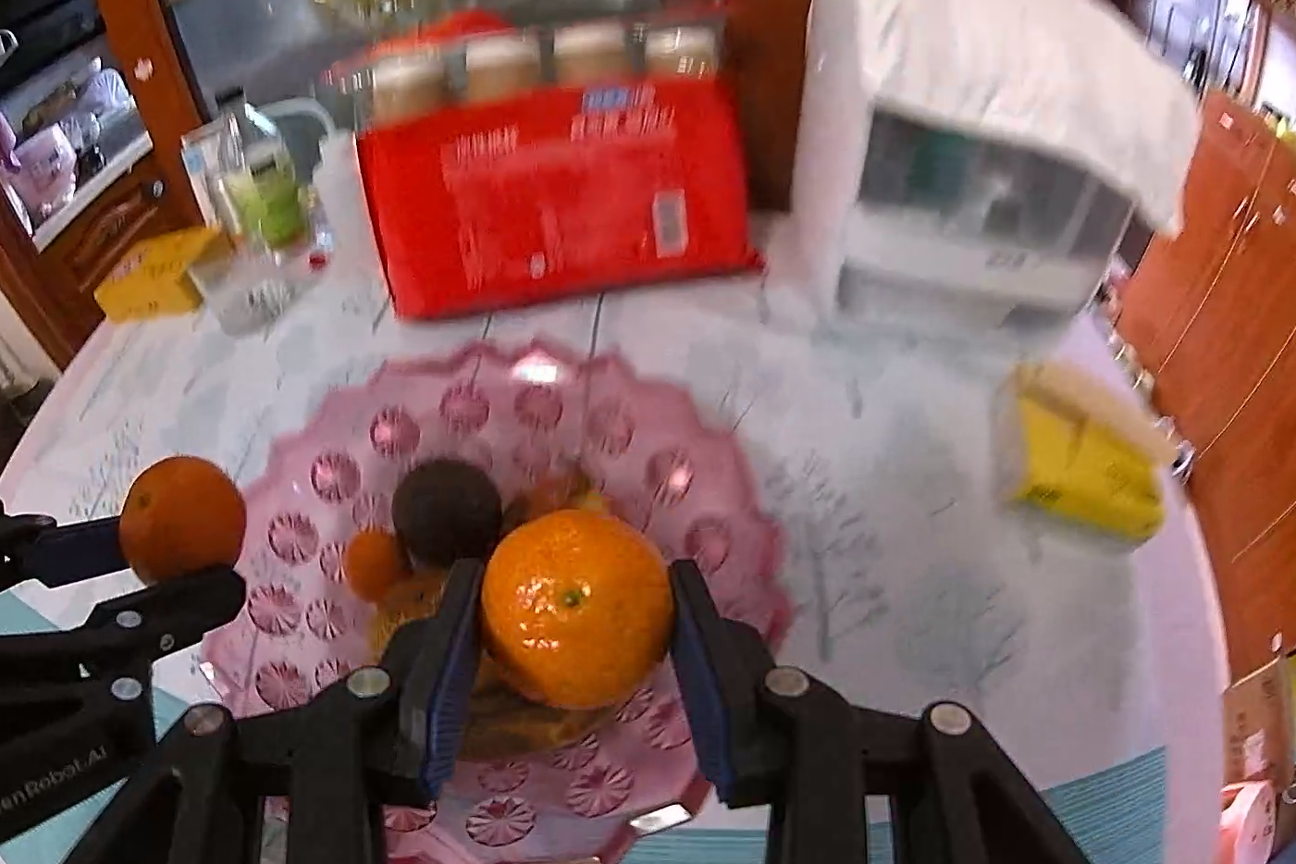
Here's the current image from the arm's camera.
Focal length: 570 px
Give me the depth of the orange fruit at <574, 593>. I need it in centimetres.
9.9 cm.
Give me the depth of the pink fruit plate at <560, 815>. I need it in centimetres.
18.3 cm.
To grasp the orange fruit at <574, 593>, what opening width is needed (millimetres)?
37 mm.
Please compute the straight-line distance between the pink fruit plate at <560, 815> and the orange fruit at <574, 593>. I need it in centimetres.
14.8 cm.
